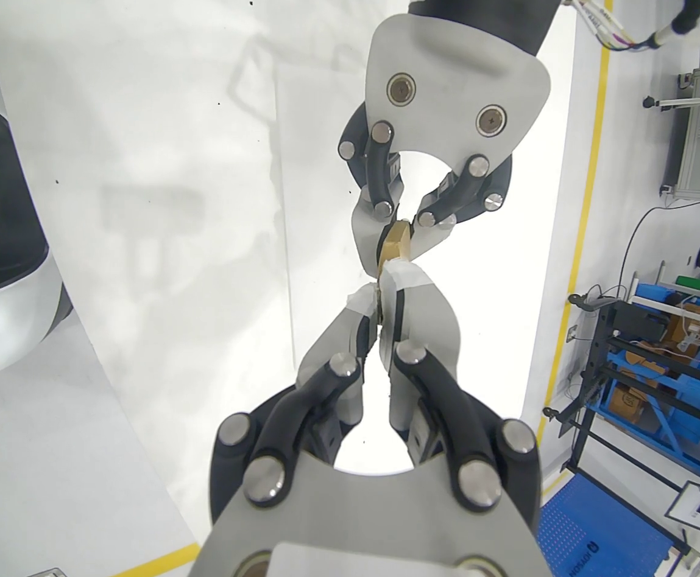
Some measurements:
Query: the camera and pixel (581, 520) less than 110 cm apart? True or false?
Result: False
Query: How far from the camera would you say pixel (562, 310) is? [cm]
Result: 189.0 cm
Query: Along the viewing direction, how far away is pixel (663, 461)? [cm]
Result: 203.2 cm
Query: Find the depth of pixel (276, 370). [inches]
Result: 11.9 in
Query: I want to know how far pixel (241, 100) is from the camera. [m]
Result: 0.217 m
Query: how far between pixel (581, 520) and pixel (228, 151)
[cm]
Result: 380.0 cm
